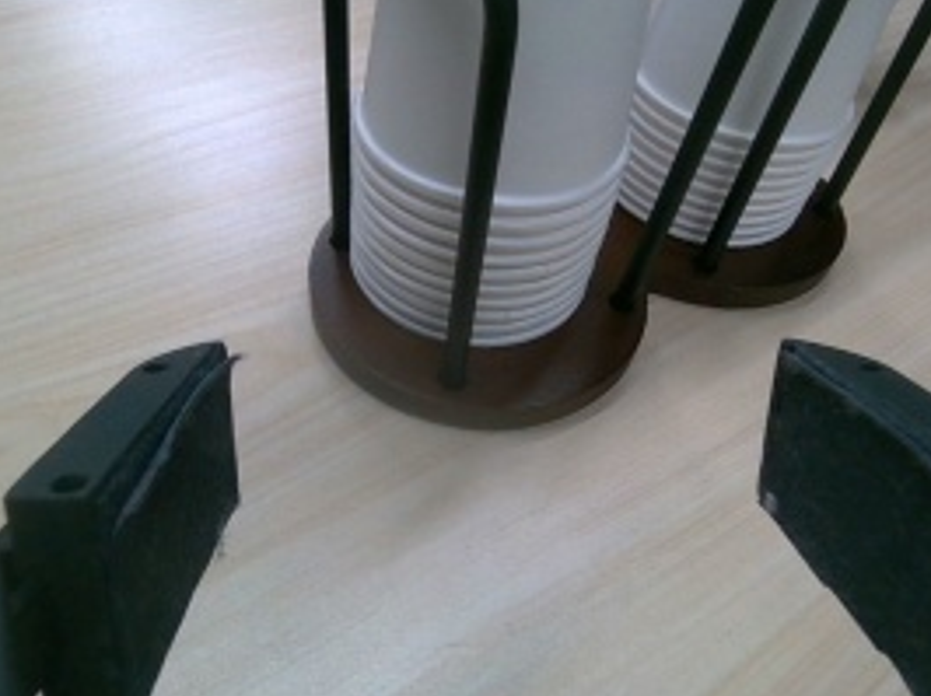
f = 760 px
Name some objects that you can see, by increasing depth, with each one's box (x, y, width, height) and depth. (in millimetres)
white paper cup: [630, 136, 196, 49]; 236 mm
white paper cup: [634, 80, 220, 77]; 244 mm

